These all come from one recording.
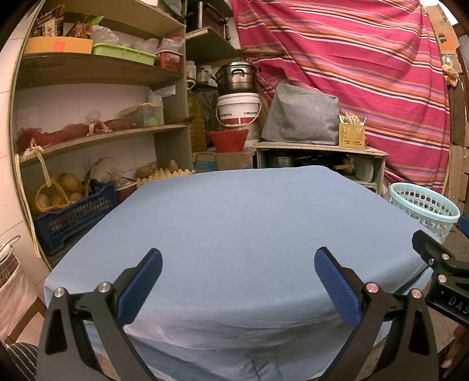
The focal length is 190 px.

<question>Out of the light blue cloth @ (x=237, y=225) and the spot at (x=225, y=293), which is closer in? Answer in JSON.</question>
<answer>{"value": "spot at (x=225, y=293)"}</answer>
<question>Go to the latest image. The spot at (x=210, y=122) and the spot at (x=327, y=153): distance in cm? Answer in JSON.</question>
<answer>{"value_cm": 82.3}</answer>
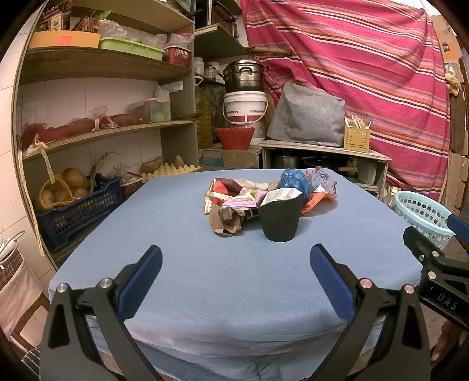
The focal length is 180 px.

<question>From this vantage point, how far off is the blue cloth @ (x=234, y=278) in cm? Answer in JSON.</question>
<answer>{"value_cm": 21.8}</answer>
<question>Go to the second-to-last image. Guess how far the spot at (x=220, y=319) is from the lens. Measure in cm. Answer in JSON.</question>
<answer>{"value_cm": 16.1}</answer>
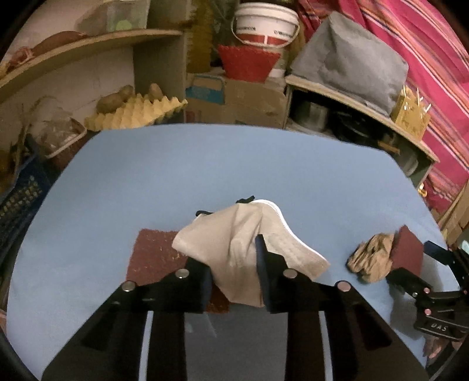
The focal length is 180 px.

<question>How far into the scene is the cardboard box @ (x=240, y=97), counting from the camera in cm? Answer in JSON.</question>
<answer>{"value_cm": 52.3}</answer>
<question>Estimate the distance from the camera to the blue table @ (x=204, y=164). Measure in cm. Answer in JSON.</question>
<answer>{"value_cm": 23.0}</answer>
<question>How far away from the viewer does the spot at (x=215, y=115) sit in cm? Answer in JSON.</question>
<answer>{"value_cm": 59.5}</answer>
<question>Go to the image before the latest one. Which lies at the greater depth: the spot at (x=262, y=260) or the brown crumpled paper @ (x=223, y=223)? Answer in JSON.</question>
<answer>{"value": "brown crumpled paper @ (x=223, y=223)"}</answer>
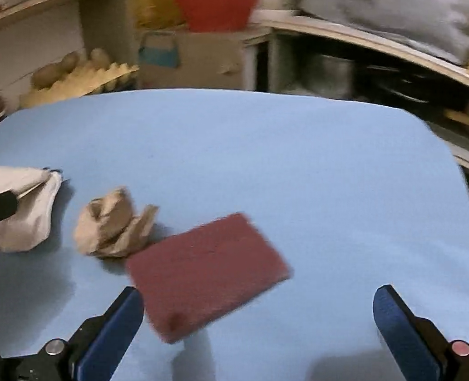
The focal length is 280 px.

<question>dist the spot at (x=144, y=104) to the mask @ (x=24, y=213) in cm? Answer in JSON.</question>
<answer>{"value_cm": 20.7}</answer>
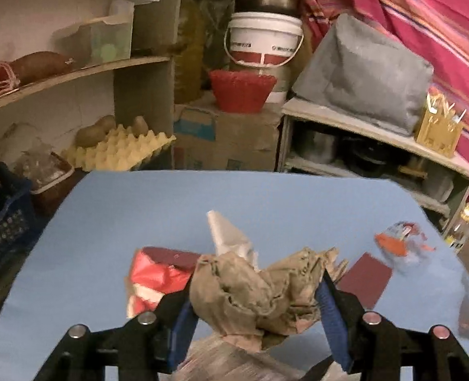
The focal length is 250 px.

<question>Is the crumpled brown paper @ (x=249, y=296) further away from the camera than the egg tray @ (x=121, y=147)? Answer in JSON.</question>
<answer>{"value": false}</answer>
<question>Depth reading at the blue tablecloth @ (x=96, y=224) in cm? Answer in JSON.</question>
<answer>{"value_cm": 35.0}</answer>
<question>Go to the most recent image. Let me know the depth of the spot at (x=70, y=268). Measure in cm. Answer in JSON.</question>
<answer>{"value_cm": 27.3}</answer>
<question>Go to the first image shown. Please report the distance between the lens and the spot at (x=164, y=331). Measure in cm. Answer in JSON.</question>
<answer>{"value_cm": 16.3}</answer>
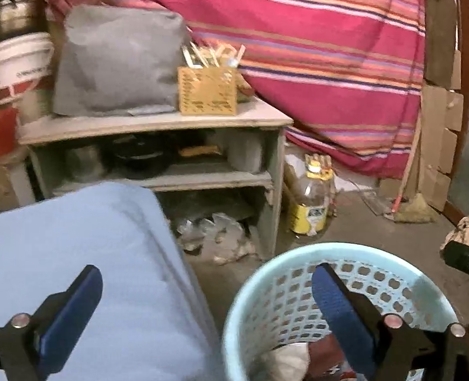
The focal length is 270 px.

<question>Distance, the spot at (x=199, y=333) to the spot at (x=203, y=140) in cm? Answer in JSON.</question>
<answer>{"value_cm": 74.2}</answer>
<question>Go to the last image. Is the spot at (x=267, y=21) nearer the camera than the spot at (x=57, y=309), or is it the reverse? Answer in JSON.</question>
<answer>{"value": "spot at (x=57, y=309)"}</answer>
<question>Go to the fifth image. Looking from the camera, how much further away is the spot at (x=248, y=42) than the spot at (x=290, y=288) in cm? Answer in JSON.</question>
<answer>{"value_cm": 74.0}</answer>
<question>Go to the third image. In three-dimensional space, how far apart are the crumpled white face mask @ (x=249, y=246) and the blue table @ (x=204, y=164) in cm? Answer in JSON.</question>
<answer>{"value_cm": 14.6}</answer>
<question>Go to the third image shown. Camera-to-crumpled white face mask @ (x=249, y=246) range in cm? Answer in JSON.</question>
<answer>{"value_cm": 11.3}</answer>
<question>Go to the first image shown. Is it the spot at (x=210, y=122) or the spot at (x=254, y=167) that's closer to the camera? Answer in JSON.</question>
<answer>{"value": "spot at (x=254, y=167)"}</answer>
